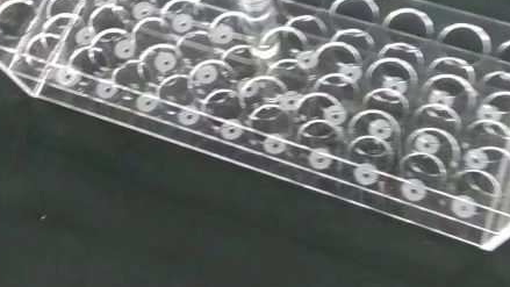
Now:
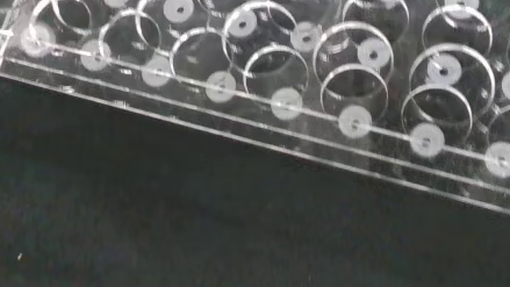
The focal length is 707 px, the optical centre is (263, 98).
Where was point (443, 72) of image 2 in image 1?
[335, 116]
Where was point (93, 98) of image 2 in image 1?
[101, 116]
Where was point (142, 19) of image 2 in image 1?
[142, 66]
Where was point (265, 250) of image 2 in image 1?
[208, 223]
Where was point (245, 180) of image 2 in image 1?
[199, 177]
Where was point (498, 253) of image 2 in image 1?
[357, 233]
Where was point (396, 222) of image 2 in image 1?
[295, 210]
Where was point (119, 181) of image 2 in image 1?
[114, 172]
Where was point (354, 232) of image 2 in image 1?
[267, 215]
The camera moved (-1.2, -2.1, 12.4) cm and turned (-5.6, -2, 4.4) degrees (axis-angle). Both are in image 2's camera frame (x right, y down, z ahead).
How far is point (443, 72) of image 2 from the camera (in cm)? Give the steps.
In image 1: (335, 116)
Lens distortion: small
With the camera's turn undone = (335, 116) rotated by (5.6, 2, -4.4) degrees = (359, 40)
Parallax in x = 359 − 443 = -84 px
Pixels from centre = 359 − 263 = 96 px
Depth = (focal length × move right − pixels from centre × move ahead) / parallax = (707 × (-1.2) − 96 × 12.4) / (-84) = (-848.4 − 1190.4) / (-84) = -2038.8 / (-84) = 24.3 cm
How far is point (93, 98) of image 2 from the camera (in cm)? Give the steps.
In image 1: (101, 116)
Lens distortion: small
With the camera's turn undone = (101, 116) rotated by (5.6, 2, -4.4) degrees = (126, 58)
Parallax in y = 58 − 98 = -40 px
Pixels from centre = 58 − 98 = -40 px
Depth = (focal length × move down − pixels from centre × move ahead) / parallax = (707 × (-2.1) − (-40) × 12.4) / (-40) = (-1484.7 − (-496)) / (-40) = -988.7 / (-40) = 24.7 cm
